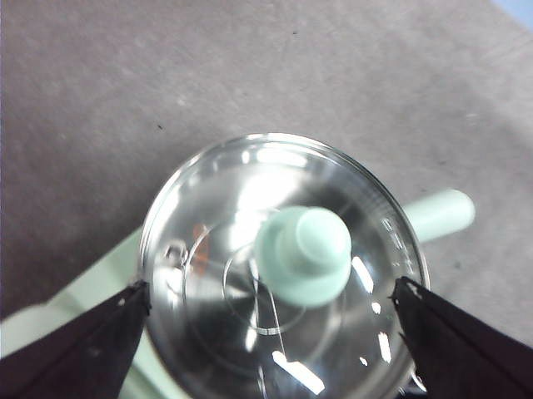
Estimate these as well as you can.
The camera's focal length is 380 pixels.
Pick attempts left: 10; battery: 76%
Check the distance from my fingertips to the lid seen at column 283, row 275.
2.1 in.

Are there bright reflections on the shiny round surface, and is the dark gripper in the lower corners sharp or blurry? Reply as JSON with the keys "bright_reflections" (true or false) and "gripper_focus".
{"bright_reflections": true, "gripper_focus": "blurry"}

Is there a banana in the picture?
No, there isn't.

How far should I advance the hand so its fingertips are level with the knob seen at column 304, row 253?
1.5 in.

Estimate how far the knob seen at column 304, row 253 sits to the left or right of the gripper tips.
Right by 0.5 in.

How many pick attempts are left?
10 pick attempts

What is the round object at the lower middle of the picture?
It is a shiny, see-through lid with a metal rim and a pale green knob.

